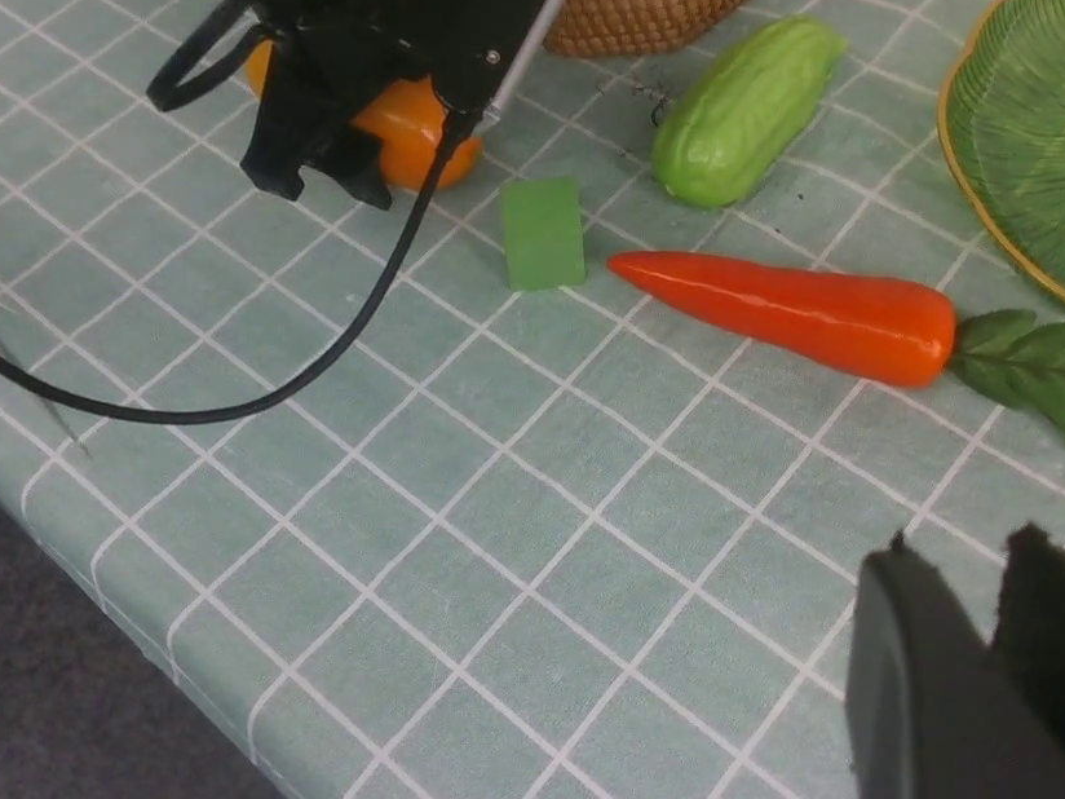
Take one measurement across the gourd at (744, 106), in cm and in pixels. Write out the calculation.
Actual span ~ 5.1 cm
Opposite edges: (704, 72), (789, 144)
Span in the image = sqrt((789 - 704)**2 + (144 - 72)**2) = 111 px
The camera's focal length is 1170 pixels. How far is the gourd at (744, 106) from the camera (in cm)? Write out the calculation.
Distance = focal length * actual span / span in the image = 1170 * 5.1 / 111 = 53.8 cm
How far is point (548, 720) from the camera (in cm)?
41.6
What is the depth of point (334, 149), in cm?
48.9
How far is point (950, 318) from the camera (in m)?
0.459
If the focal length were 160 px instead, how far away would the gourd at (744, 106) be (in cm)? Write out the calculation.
Distance = focal length * actual span / span in the image = 160 * 5.1 / 111 = 7.4 cm
